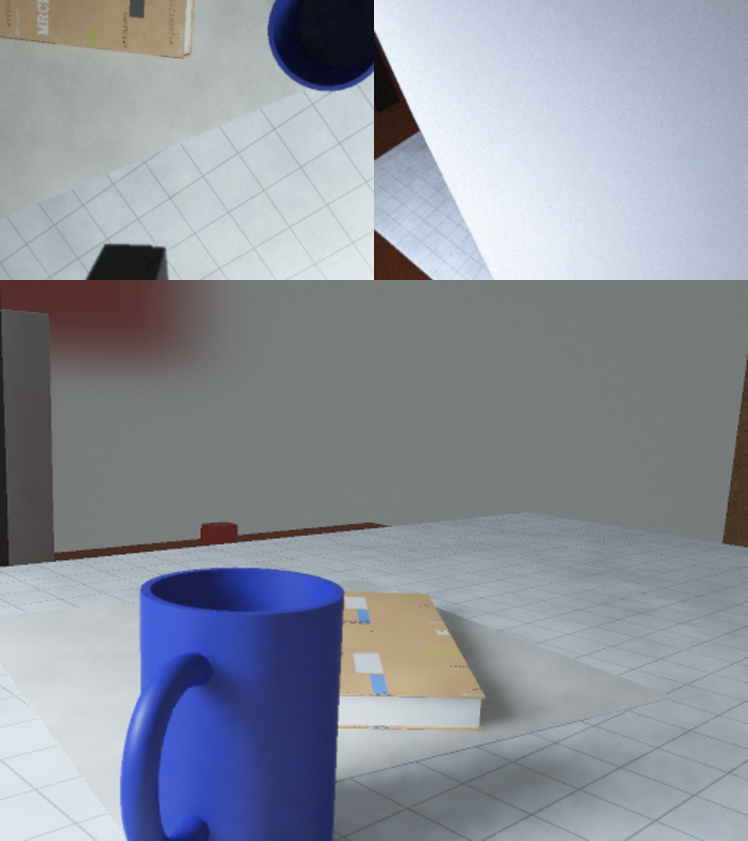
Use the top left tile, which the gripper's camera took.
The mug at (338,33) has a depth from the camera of 15 inches.
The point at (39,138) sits 19 inches from the camera.
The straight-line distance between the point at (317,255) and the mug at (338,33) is 7 inches.
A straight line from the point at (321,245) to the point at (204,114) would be 5 inches long.
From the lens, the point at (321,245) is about 17 inches away.
